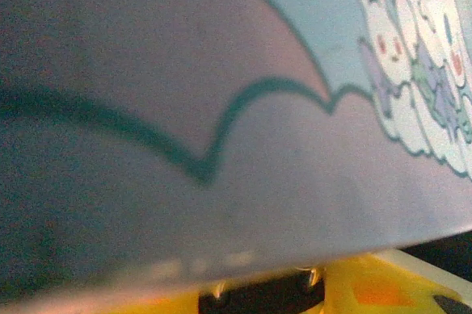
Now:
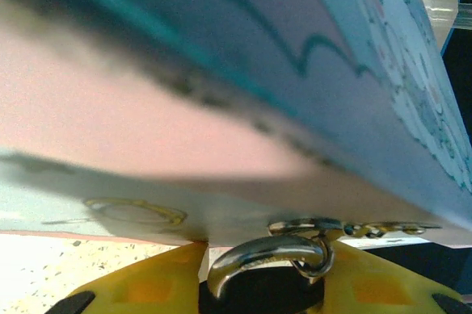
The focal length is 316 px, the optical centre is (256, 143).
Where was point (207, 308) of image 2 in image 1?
on the gripper
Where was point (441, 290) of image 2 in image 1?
on the gripper
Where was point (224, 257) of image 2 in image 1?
moved
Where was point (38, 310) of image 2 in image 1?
out of view
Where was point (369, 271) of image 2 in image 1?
on the gripper
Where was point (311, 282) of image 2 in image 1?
on the gripper
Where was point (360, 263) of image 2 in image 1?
on the gripper
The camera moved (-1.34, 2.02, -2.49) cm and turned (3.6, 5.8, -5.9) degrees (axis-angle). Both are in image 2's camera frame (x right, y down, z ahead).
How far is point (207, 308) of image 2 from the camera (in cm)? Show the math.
In image 1: it moves with the camera, so can't triangulate
Depth ≈ 7.0 cm
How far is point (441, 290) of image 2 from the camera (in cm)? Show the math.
In image 1: it moves with the camera, so can't triangulate
Depth ≈ 6.3 cm
